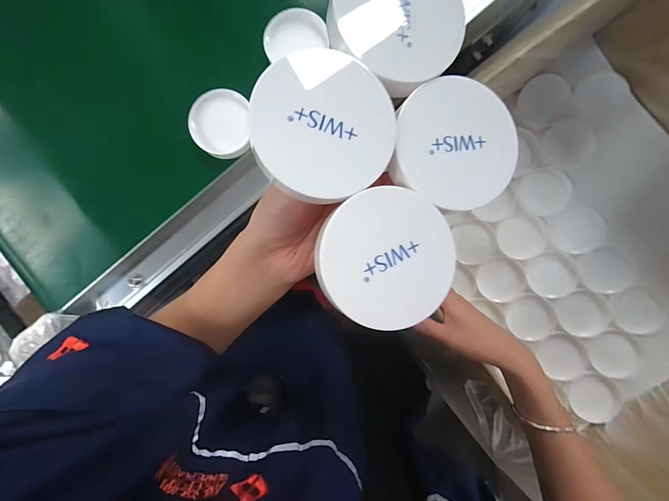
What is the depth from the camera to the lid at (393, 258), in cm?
17.7
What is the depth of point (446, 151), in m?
0.174
